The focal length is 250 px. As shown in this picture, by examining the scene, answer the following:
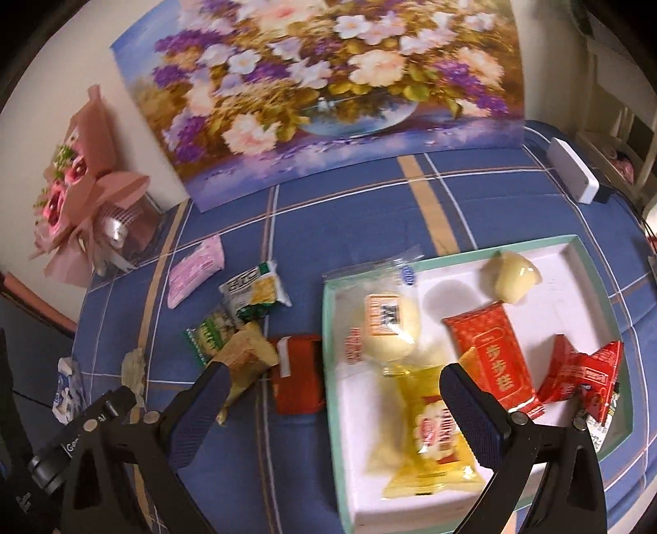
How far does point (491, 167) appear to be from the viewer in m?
0.283

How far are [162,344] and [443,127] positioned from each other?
20.06 inches

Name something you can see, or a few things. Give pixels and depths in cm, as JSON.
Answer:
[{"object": "glossy yellow packet", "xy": [431, 444], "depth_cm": 13.2}, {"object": "red packet", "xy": [298, 378], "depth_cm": 20.0}, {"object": "tray", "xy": [331, 370], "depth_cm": 19.3}]

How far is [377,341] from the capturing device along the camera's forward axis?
178 mm

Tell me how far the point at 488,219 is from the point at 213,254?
1.122ft

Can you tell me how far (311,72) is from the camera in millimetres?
237

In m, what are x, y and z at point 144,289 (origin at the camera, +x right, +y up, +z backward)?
(-0.332, -0.002, -0.357)

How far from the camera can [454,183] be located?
285 millimetres

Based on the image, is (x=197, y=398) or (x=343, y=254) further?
(x=343, y=254)

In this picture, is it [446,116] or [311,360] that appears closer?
[311,360]

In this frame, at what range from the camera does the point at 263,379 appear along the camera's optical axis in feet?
0.761

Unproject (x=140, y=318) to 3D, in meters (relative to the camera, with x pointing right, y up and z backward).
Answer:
(-0.316, -0.051, -0.326)

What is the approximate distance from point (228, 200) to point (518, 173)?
1.533ft

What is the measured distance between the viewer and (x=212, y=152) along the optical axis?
317 mm

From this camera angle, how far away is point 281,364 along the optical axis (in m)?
0.208

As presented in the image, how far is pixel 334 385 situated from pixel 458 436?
10.2 cm

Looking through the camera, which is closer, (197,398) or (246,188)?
(197,398)

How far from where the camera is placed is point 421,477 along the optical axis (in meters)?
0.125
